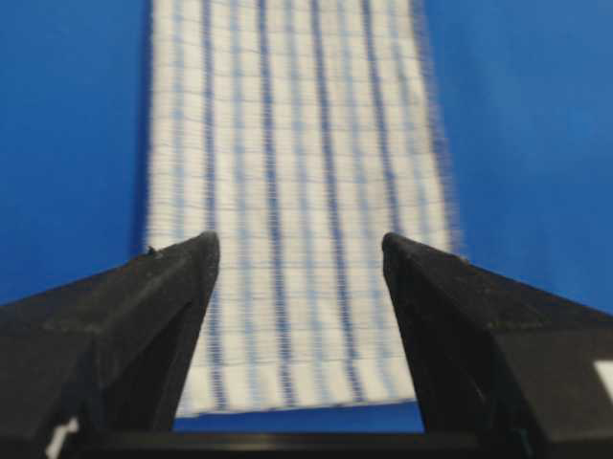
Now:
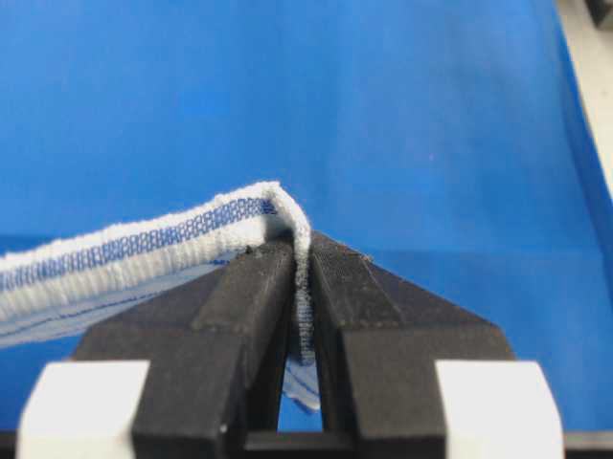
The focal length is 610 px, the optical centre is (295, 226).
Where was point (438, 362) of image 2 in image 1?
on the gripper
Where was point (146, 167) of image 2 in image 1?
out of view
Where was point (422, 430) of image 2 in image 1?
on the gripper
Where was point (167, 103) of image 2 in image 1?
out of view
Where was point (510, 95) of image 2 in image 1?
out of view
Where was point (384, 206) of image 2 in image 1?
out of view
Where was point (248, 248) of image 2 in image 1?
moved
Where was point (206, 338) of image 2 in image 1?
on the gripper
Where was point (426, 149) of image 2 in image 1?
out of view
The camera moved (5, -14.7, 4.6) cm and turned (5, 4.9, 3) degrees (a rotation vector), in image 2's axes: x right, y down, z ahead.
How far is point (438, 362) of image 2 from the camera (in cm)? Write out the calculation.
Same point in image 1: it moves with the camera, so can't triangulate
Depth by eye: about 7.8 cm
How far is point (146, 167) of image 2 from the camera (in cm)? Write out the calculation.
Same point in image 1: out of view, so can't triangulate
Depth by eye: about 32.4 cm
